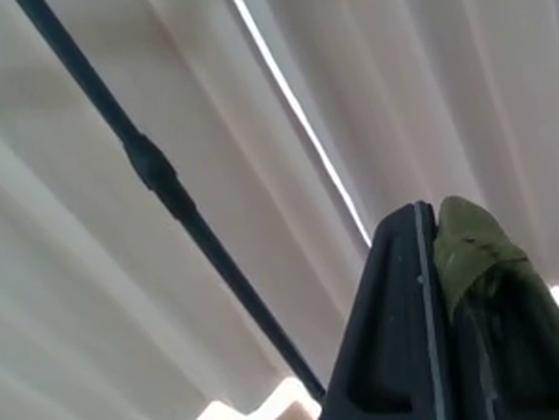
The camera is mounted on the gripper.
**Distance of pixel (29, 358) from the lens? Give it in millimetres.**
Roughly 1263mm from the viewpoint.

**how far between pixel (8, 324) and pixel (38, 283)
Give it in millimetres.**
My estimate is 134mm.

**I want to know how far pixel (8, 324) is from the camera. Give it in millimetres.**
The depth is 1196mm.

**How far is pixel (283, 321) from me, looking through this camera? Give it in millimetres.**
It's roughly 1167mm from the lens.

